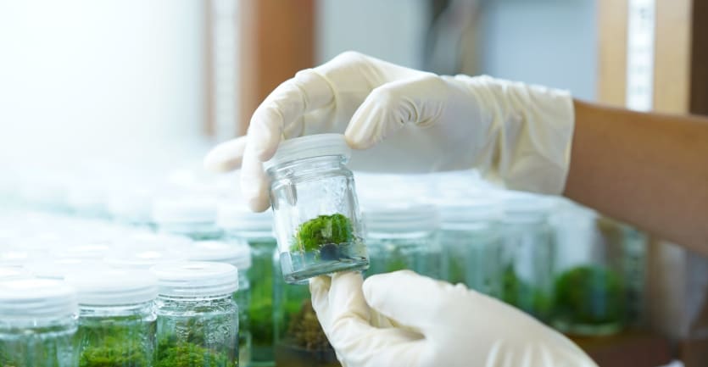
> Find the distance between the white jar lid at pixel 114,286 and the camera. Use a full sentence.
The white jar lid at pixel 114,286 lies at roughly 66.7 centimeters from the camera.
> Distance from the white jar lid at pixel 114,286 to the spot at 176,228? Use a full sentence.
In the real scene, the spot at 176,228 and the white jar lid at pixel 114,286 are separated by 24.1 centimeters, point to point.
> What is the depth value of the glass jar at pixel 315,208? Use a full sentence.
The depth of the glass jar at pixel 315,208 is 72.1 centimeters.
> What distance separates the latex glove at pixel 411,125 from the camera? Use a full sentence.
The distance from the camera to the latex glove at pixel 411,125 comes out to 83.2 centimeters.
> Distance of the spot at 644,193 from camera < 40 centimeters?
no
> Estimate the distance that separates the latex glove at pixel 411,125 and the glass jar at pixel 315,208. Use a full sentence.
Taking depth into account, the latex glove at pixel 411,125 and the glass jar at pixel 315,208 are 13.7 centimeters apart.
> Which one's further back, the spot at 638,300 or the spot at 176,228? Use a full sentence.
Between the spot at 638,300 and the spot at 176,228, the more distant from the lens is the spot at 638,300.
> Distance of the spot at 420,244 from the lens? Use a full sentence.
The distance from the camera to the spot at 420,244 comes out to 88.4 centimeters.
